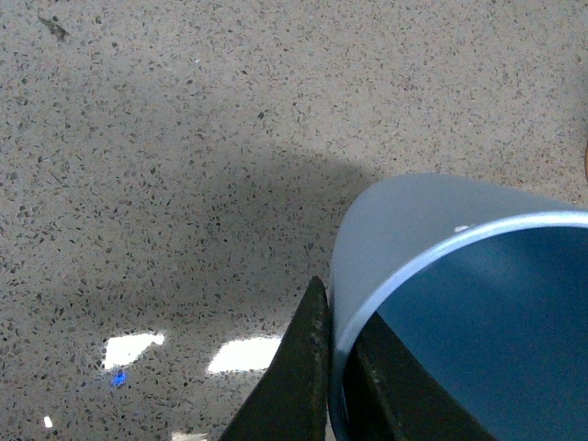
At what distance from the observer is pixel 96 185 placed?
17.0 centimetres

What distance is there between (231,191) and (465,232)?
14.0 centimetres

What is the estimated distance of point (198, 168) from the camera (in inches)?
7.29

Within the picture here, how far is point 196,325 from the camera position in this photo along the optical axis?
0.178m

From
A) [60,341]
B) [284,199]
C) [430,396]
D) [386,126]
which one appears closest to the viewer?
[430,396]

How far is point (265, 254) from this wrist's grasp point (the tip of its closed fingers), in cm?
9.4

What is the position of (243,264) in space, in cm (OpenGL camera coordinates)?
(-2.5, -1.9, -18.8)

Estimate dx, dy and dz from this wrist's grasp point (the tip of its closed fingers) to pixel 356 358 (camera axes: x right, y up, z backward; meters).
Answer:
(0.003, -0.004, 0.030)

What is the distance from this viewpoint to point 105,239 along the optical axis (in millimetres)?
169

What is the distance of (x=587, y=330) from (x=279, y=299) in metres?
0.127

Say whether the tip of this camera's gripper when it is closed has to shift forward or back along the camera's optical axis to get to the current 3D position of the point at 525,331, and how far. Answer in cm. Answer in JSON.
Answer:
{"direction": "forward", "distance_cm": 2.3}

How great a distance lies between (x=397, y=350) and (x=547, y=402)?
73 mm

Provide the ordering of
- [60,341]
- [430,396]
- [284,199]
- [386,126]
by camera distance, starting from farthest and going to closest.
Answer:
1. [386,126]
2. [284,199]
3. [60,341]
4. [430,396]

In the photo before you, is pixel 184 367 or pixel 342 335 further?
pixel 184 367

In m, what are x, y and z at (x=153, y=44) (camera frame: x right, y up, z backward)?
(-0.071, 0.092, -0.184)

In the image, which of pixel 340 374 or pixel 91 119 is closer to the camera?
pixel 340 374

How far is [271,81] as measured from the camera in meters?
0.201

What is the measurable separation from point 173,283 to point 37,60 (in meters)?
0.121

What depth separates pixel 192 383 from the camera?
176mm

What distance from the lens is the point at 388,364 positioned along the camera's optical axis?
0.068 metres

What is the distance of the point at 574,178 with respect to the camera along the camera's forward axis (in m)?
0.264

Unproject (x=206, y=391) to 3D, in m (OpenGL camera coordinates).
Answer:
(-0.042, -0.080, -0.177)

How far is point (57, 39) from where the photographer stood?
0.562 feet

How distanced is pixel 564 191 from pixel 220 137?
0.797 ft

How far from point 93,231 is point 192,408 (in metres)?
0.096

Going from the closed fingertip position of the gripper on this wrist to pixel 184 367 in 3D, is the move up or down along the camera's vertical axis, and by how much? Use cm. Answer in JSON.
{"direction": "down", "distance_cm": 4.7}

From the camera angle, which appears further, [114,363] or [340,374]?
[114,363]
